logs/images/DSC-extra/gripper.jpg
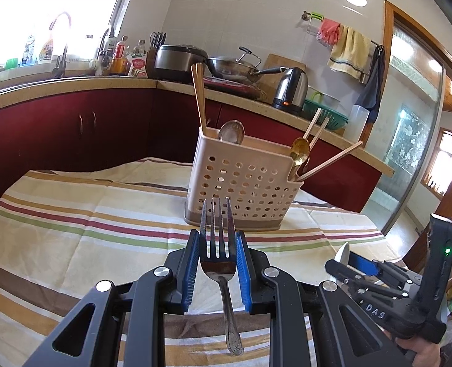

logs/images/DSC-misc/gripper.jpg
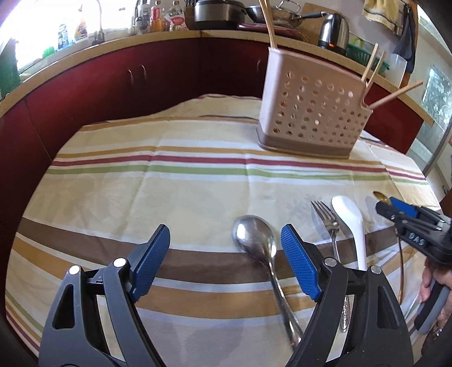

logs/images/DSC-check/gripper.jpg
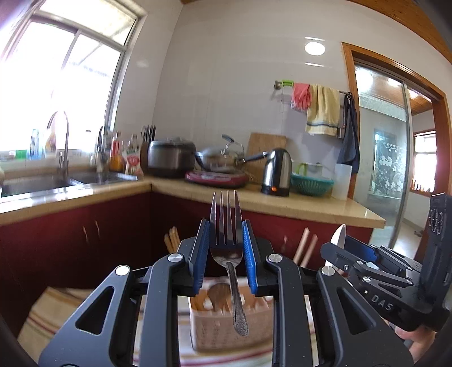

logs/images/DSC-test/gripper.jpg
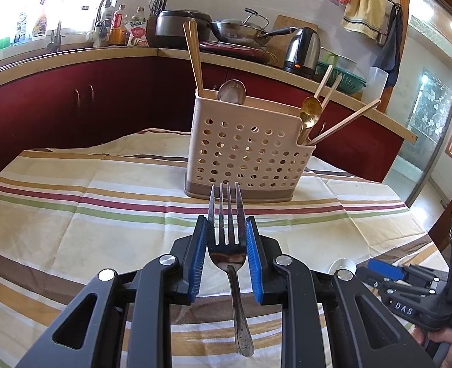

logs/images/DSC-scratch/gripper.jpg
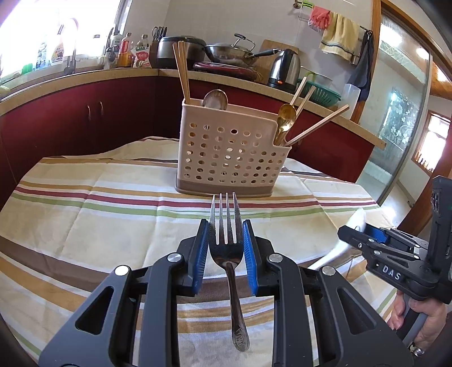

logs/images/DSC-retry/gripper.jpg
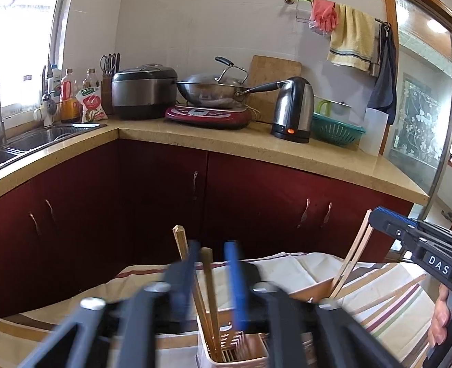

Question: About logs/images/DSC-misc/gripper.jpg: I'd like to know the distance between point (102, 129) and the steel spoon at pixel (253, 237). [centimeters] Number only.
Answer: 34.3

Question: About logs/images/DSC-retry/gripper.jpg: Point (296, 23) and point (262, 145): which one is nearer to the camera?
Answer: point (262, 145)

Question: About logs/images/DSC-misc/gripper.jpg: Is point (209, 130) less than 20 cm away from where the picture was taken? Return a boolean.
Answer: false

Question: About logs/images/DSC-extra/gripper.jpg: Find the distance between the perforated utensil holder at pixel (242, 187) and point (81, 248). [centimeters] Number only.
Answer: 24.5

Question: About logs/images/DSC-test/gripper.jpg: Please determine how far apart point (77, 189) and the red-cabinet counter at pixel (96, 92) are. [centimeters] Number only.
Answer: 48.8

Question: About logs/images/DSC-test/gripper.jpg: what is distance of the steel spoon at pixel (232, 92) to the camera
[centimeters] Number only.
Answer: 24.6

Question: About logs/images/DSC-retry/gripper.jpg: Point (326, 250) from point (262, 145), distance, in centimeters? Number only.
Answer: 42.4

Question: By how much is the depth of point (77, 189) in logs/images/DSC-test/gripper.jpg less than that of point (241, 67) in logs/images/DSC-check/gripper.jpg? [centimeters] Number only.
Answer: 92.8

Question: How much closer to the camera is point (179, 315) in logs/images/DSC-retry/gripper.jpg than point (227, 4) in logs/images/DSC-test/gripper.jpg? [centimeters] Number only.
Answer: 86.2

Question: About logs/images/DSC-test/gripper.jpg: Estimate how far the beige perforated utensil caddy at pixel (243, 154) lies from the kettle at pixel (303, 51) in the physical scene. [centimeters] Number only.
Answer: 68.1

